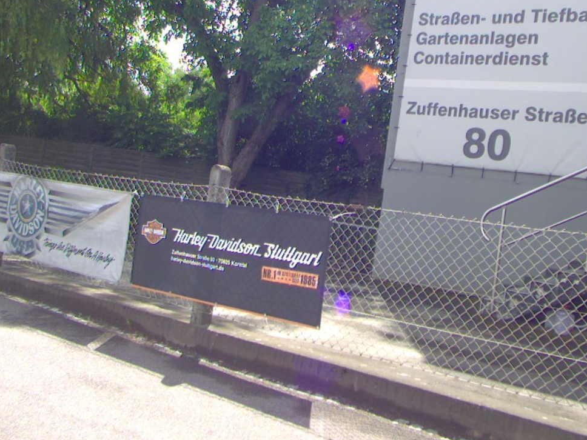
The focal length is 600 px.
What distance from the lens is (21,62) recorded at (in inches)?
706

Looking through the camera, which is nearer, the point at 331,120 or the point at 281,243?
the point at 281,243

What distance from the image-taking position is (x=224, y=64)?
1582cm

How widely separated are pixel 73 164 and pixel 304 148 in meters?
7.43

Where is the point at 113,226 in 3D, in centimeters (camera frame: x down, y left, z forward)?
(6, 165, 561)

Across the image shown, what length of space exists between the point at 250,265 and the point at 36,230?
106 inches

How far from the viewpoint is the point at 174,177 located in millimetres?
18485

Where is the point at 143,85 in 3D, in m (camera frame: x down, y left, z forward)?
(-5.03, 5.76, 23.44)

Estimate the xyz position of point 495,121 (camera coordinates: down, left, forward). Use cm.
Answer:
(-144, -306, 885)

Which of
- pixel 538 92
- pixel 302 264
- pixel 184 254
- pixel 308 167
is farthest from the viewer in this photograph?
pixel 308 167

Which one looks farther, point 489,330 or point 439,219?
point 439,219

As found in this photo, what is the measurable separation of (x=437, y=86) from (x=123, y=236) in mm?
5879

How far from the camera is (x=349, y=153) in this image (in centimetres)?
1784

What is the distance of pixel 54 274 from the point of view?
7284 mm

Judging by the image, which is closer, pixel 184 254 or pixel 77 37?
pixel 184 254

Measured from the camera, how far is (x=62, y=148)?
19682 mm

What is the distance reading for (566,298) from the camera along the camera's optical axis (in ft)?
22.1

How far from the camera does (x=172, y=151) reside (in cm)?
1774

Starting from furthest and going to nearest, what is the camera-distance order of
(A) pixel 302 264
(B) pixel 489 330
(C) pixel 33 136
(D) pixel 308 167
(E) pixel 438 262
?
(C) pixel 33 136 > (D) pixel 308 167 > (E) pixel 438 262 > (B) pixel 489 330 > (A) pixel 302 264

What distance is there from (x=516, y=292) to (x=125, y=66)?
62.7ft

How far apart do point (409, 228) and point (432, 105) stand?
6.36 feet

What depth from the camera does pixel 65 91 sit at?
2100cm

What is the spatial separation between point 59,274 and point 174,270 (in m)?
2.74
